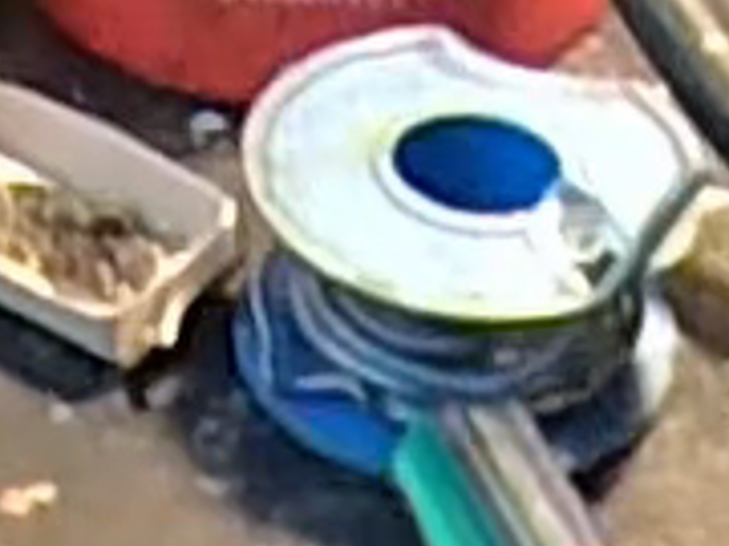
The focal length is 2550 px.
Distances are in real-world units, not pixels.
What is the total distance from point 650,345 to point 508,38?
0.195 feet

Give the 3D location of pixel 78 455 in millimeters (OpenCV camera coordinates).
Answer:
(-33, 21, 295)

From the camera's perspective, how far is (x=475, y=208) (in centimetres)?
29.0

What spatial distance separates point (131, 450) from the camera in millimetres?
295

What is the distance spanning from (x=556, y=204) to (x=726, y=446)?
0.119 ft

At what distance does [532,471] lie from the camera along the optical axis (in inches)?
10.56

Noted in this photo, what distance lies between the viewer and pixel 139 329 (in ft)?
0.99

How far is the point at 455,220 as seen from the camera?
0.945 ft

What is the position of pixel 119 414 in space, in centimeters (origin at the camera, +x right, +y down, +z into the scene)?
(-2.9, 1.6, 30.0)

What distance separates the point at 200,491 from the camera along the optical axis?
0.952 feet

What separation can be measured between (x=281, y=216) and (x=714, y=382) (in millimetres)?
59

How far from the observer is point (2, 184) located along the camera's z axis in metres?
0.33

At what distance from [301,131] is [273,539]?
0.05m

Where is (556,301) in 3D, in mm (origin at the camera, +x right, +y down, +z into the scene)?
(21, 3, 279)

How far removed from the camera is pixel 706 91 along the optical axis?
12.17 inches

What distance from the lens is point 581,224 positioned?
0.951 ft
